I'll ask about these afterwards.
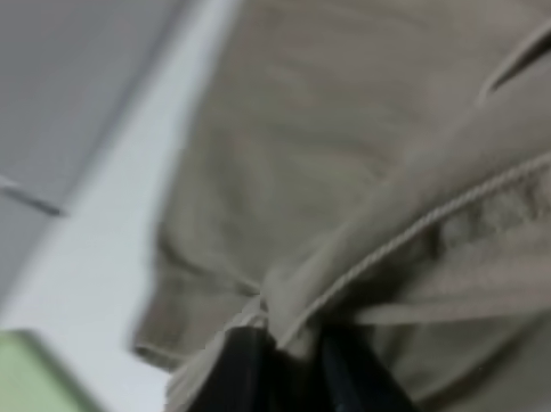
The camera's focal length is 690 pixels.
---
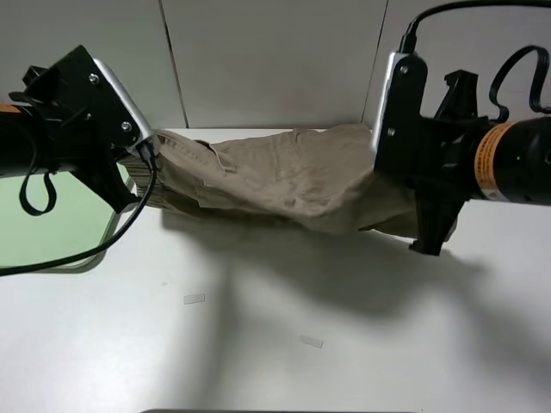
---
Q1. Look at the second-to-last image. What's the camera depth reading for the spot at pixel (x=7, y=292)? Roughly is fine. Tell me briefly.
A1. Depth: 18 inches.

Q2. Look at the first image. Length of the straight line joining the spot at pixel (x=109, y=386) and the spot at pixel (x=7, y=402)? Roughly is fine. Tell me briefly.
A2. The distance is about 3 inches.

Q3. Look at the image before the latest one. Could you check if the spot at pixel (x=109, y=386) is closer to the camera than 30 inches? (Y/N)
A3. Y.

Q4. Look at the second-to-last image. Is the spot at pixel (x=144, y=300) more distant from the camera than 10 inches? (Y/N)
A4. Y.

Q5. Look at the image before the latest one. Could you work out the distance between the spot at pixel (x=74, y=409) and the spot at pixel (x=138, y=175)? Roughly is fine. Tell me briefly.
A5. About 6 inches apart.

